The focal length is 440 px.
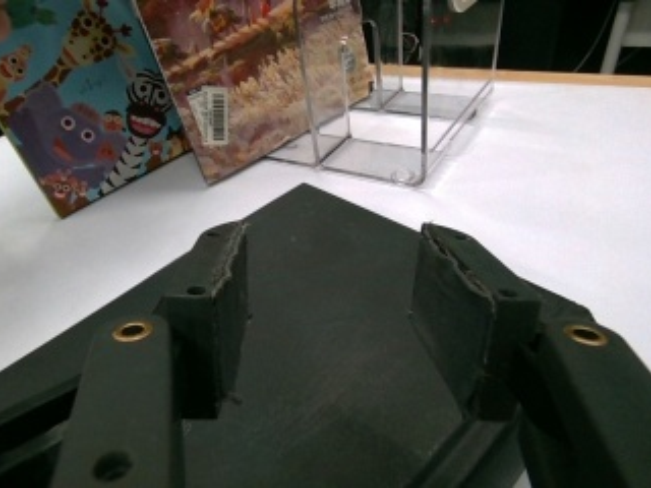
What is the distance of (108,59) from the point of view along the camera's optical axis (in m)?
0.30

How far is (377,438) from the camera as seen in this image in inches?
4.90

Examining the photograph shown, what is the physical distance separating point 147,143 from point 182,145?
0.03 meters

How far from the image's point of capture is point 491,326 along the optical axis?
75 millimetres

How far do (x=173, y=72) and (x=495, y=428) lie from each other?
10.53 inches

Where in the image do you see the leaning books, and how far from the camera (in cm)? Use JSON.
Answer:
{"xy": [178, 90], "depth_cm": 28.5}

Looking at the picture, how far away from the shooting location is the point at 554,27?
145.2cm

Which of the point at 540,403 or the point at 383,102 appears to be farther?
the point at 383,102

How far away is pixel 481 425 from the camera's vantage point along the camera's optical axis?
0.12 meters

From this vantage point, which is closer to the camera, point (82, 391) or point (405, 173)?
point (82, 391)

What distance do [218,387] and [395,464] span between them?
65mm

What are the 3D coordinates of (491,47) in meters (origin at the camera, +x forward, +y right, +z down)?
(0.338, 0.123, -0.147)

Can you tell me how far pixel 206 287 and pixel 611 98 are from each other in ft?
1.25

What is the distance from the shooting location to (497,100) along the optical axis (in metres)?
0.37

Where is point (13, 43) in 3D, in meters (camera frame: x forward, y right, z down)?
(0.263, -0.197, -0.126)

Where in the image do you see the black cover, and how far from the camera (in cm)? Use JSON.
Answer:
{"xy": [322, 306], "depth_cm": 16.7}

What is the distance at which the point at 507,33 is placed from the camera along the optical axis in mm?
1573

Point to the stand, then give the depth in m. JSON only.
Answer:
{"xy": [393, 92], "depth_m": 0.394}

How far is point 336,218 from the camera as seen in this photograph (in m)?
0.21

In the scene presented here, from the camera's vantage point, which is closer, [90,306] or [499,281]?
[499,281]
